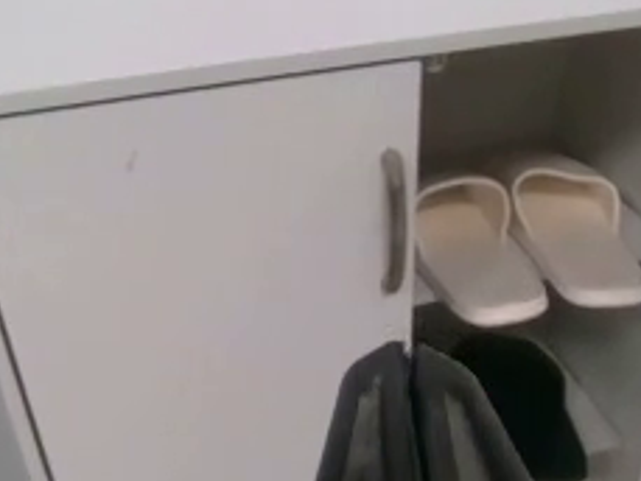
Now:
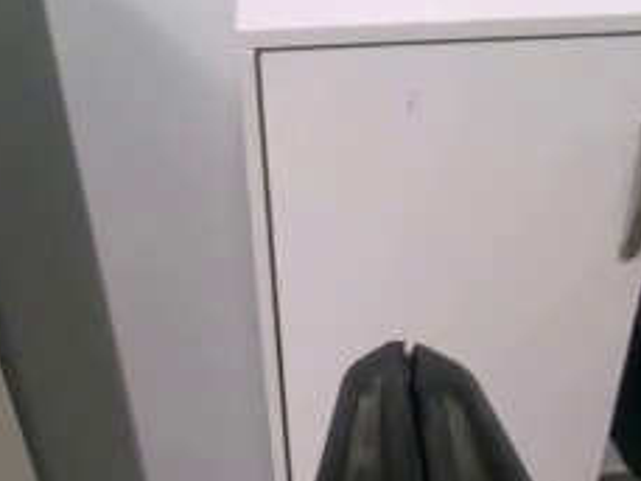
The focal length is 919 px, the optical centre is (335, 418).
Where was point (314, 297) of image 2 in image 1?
[64, 380]
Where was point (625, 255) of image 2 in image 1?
[387, 289]
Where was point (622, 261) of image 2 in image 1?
[385, 294]
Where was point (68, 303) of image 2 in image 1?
out of view
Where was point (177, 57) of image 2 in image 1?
out of view
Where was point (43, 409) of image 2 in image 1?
out of view
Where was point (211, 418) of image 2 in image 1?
out of view
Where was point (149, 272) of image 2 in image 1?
out of view
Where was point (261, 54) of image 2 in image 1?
out of view
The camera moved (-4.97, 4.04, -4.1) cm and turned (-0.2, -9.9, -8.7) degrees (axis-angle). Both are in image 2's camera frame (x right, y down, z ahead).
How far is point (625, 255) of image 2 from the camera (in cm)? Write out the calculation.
Same point in image 1: (387, 289)
Lens distortion: small
With the camera's turn undone = (387, 289) rotated by (0.2, 9.9, 8.7) degrees = (569, 304)
Shift in x = 569 - 625 = -56 px
Pixels from centre = 569 - 335 = 234 px
Depth = (focal length * move right - pixels from centre * move ahead) / shift = (919 * (-4.97) - 234 * (-4.1)) / (-56) = (-4567.43 - (-959.4)) / (-56) = -3608.03 / (-56) = 64.4 cm
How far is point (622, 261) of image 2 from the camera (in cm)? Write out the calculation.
Same point in image 1: (385, 294)
Lens distortion: small
With the camera's turn undone = (385, 294) rotated by (0.2, 9.9, 8.7) degrees = (566, 309)
Shift in x = 566 - 622 = -56 px
Pixels from centre = 566 - 335 = 231 px
Depth = (focal length * move right - pixels from centre * move ahead) / shift = (919 * (-4.97) - 231 * (-4.1)) / (-56) = (-4567.43 - (-947.1)) / (-56) = -3620.33 / (-56) = 64.6 cm
